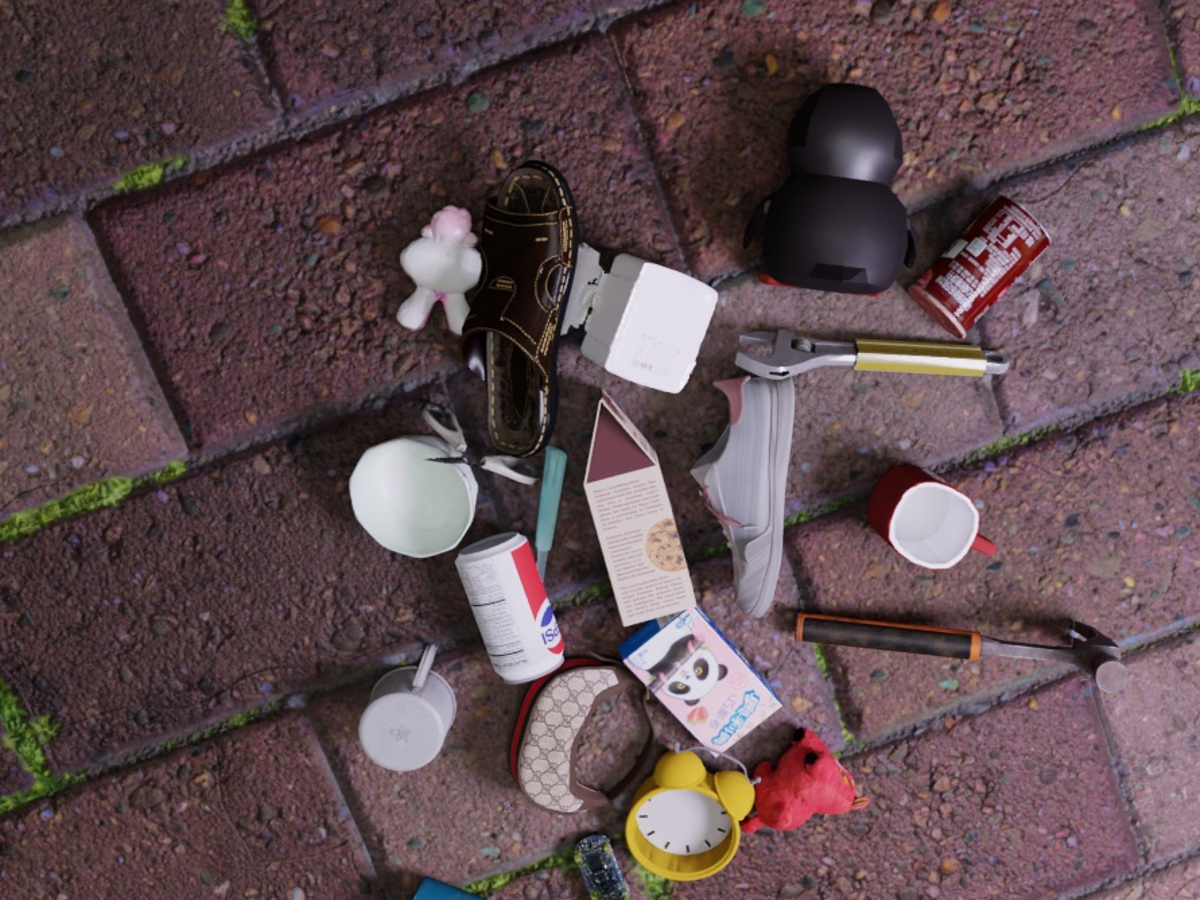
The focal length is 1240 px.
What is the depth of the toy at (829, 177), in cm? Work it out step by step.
Edge pixels: (836, 83), (837, 293)
True size parallel to the image plane ≈ 18.7 cm
Size in the image = √((837 − 836)² + (293 − 83)²) = 210 px
Distance = focal length × true size / size in the image = 1240 × 18.7 / 210 = 110.4 cm
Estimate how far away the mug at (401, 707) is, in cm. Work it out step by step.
Edge pixels: (437, 645), (383, 768)
True size parallel to the image plane ≈ 12.9 cm
Size in the image = √((437 − 383)² + (768 − 645)²) = 134 px
Distance = focal length × true size / size in the image = 1240 × 12.9 / 134 = 119.4 cm
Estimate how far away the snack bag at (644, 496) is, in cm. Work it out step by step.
Edge pixels: (604, 392), (668, 615)
True size parallel to the image plane ≈ 21.8 cm
Size in the image = √((668 − 604)² + (615 − 392)²) = 232 px
Distance = focal length × true size / size in the image = 1240 × 21.8 / 232 = 116.5 cm
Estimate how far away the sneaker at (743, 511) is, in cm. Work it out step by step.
Edge pixels: (762, 377), (743, 612)
True size parallel to the image plane ≈ 22.3 cm
Size in the image = √((762 − 743)² + (612 − 377)²) = 236 px
Distance = focal length × true size / size in the image = 1240 × 22.3 / 236 = 117.2 cm
